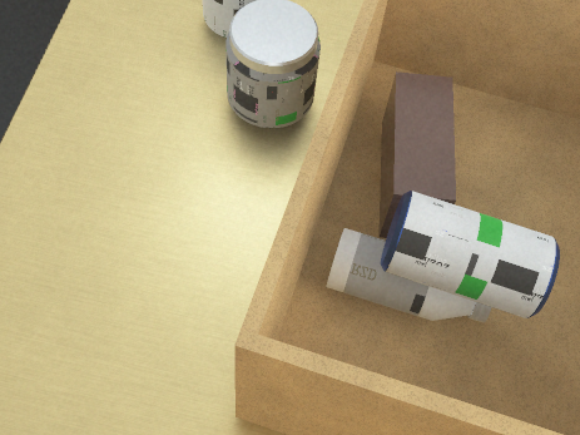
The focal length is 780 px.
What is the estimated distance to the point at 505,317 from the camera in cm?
67.0

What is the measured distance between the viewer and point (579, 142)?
0.763 metres

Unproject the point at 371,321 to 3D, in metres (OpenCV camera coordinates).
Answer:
(0.069, 0.088, 0.661)

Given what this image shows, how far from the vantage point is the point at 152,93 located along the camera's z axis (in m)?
0.766

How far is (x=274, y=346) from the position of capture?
47.1cm

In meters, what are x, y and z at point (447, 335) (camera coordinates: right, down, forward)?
(0.134, 0.100, 0.659)

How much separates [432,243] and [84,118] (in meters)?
0.369

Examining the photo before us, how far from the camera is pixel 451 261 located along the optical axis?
1.872ft

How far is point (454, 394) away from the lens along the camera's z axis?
635 millimetres

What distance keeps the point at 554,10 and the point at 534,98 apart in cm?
11.7

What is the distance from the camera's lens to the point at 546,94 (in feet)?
2.500

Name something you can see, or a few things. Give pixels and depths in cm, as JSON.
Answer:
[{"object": "can", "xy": [471, 255], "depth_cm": 56.9}, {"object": "jar", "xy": [272, 62], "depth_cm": 67.0}, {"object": "block", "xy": [417, 143], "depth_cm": 65.8}, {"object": "bottle", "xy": [392, 290], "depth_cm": 62.9}]

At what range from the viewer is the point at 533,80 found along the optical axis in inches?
29.60
